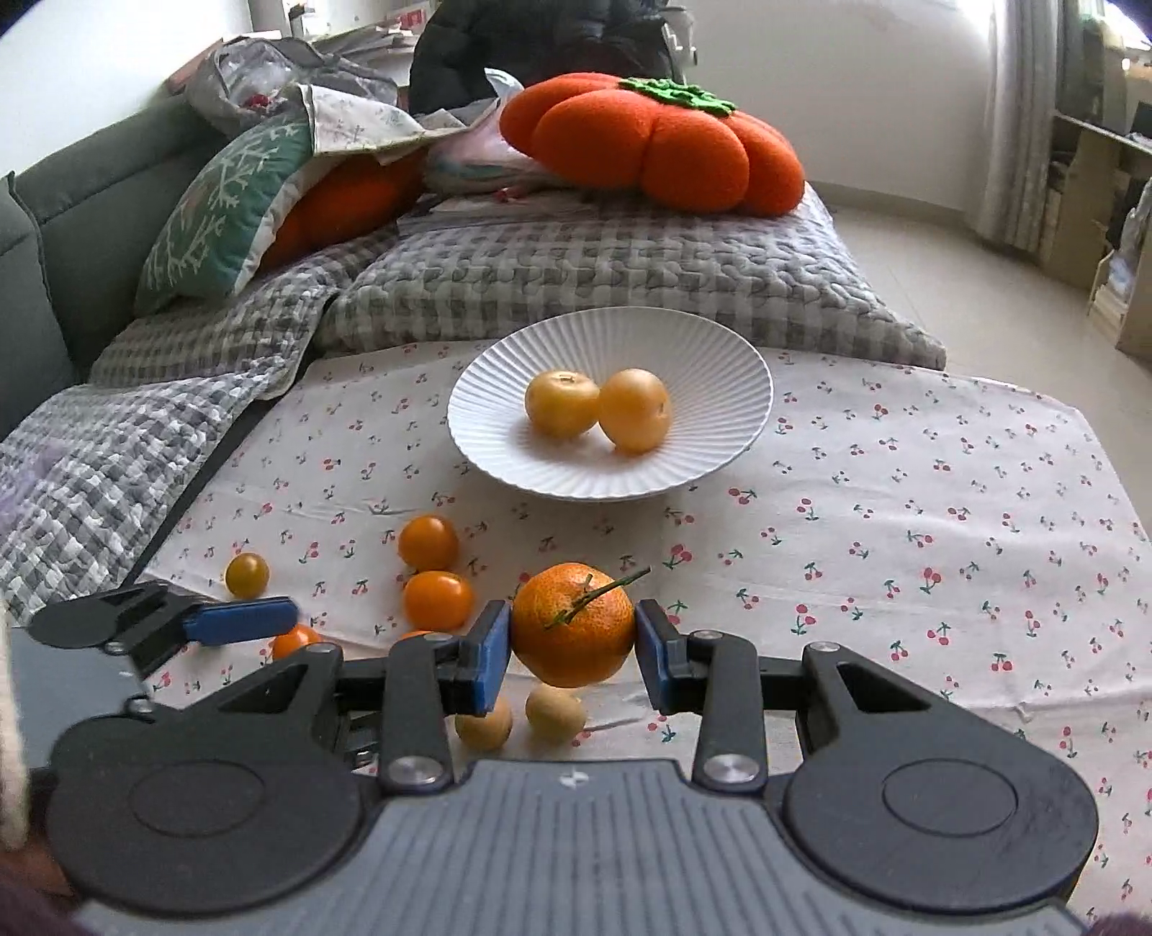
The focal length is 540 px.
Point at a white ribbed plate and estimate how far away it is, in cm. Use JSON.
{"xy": [718, 378], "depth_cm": 35.5}
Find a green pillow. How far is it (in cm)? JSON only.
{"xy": [209, 248], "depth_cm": 48.0}
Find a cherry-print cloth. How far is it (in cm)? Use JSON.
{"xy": [950, 528], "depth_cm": 27.6}
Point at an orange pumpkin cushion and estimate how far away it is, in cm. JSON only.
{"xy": [662, 137], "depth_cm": 44.4}
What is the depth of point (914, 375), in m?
0.378
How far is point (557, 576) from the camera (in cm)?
13.9
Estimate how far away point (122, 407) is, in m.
0.414
